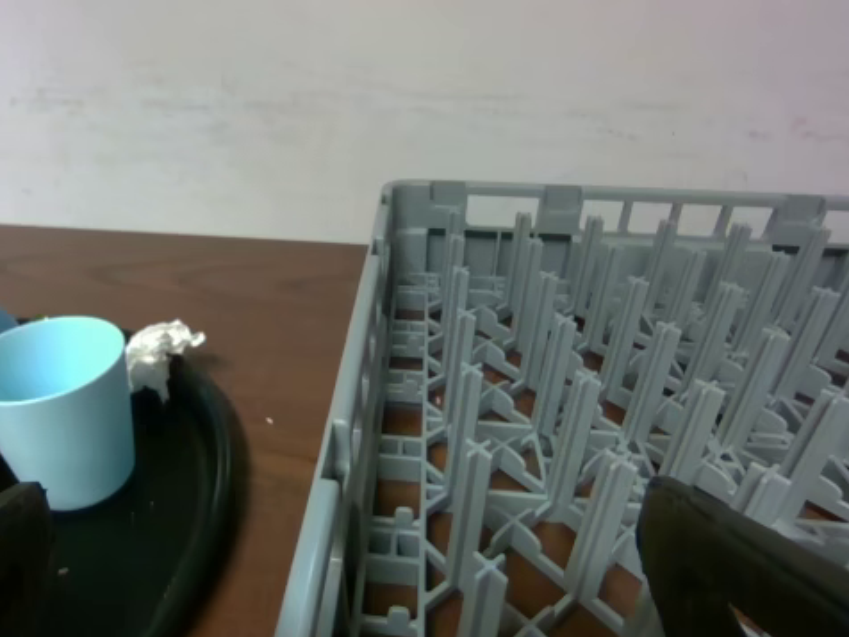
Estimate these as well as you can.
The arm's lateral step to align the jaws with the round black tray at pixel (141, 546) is 0.103 m left.
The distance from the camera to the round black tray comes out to 0.291 m.
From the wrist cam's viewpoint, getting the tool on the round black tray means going down.
